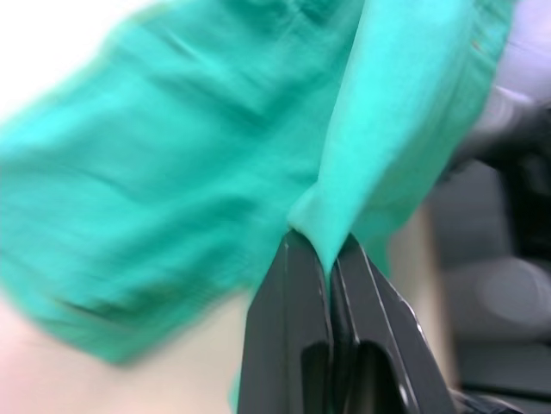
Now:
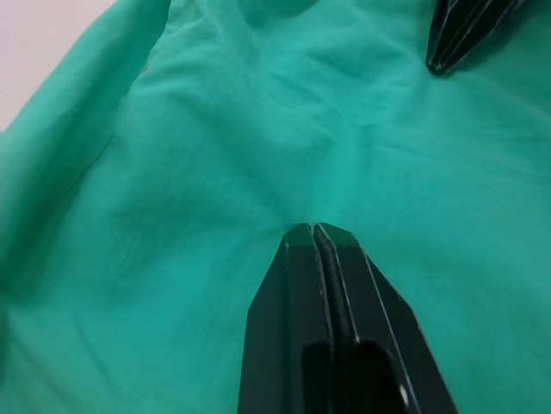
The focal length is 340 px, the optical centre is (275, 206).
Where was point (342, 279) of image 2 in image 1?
on the gripper
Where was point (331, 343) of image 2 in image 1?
on the gripper
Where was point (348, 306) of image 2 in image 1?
on the gripper
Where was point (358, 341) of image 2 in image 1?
on the gripper
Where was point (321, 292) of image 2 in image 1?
on the gripper
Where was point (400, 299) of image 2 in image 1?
on the gripper
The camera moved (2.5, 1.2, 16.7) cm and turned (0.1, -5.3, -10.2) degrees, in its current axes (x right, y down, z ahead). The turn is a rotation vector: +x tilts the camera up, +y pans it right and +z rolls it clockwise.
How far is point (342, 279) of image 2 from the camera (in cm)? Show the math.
Same point in image 1: it moves with the camera, so can't triangulate
Estimated depth ≈ 6.6 cm
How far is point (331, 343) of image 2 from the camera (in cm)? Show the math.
Same point in image 1: it moves with the camera, so can't triangulate
Estimated depth ≈ 5.8 cm
